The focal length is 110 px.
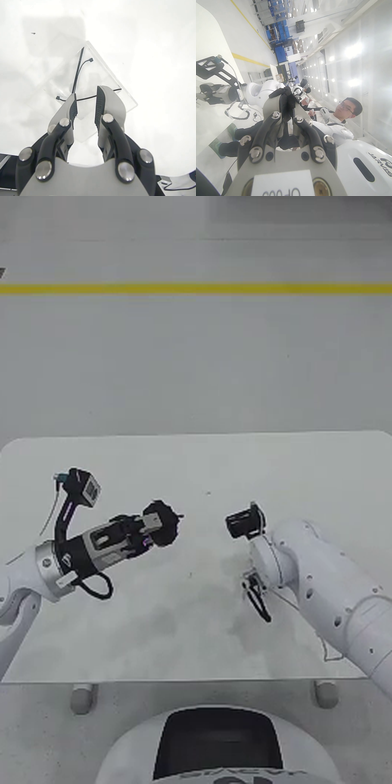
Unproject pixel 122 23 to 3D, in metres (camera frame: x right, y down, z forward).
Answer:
(0.028, -0.087, 0.126)

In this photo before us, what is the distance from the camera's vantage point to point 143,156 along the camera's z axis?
0.073 m

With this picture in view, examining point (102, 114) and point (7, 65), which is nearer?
point (102, 114)

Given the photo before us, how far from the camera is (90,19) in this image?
0.386 feet

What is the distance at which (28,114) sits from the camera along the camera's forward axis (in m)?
0.166

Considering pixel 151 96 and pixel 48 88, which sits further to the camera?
pixel 151 96

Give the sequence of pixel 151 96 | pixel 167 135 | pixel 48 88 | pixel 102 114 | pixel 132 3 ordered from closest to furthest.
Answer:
pixel 102 114
pixel 132 3
pixel 48 88
pixel 151 96
pixel 167 135

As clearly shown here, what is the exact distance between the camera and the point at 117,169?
6.1cm

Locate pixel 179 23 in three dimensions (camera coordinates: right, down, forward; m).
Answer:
(0.095, -0.089, 0.136)

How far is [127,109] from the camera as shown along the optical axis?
19.3 centimetres

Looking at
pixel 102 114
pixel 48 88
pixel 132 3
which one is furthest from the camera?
pixel 48 88

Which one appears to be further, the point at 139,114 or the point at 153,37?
the point at 139,114

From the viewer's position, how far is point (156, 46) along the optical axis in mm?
146

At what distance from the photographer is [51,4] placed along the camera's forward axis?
0.105 meters

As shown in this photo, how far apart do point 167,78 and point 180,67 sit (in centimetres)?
2.1

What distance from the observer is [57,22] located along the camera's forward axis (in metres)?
0.113

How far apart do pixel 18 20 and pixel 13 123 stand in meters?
0.155

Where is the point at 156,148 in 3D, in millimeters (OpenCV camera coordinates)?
(127, 111, 262)

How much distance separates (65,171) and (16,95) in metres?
0.142

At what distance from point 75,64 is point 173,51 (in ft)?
0.431

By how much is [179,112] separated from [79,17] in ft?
0.734

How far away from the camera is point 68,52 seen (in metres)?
0.130

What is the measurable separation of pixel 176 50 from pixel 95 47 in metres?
0.107
